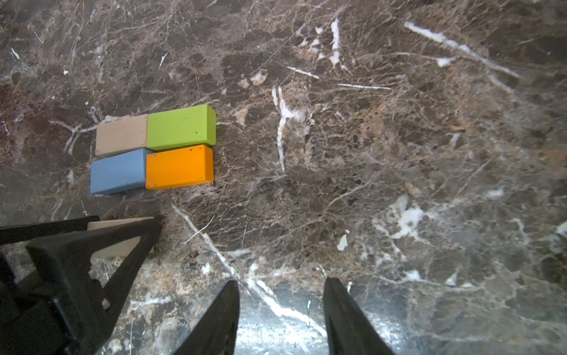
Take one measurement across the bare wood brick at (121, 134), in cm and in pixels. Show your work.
Real size: about 3.1 cm
Endpoints: (118, 120), (126, 151)
Apparent size = sqrt((126 - 118)^2 + (151 - 120)^2) = 32 px
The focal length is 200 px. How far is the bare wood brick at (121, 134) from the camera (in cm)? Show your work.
Depth = focal length * real size / apparent size = 200 * 3.1 / 32 = 19.4 cm
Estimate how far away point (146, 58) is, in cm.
21.1
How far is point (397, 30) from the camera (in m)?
0.16
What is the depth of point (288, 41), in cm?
17.8
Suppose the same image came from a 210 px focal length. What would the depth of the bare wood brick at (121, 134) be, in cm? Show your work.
Depth = focal length * real size / apparent size = 210 * 3.1 / 32 = 20.3 cm
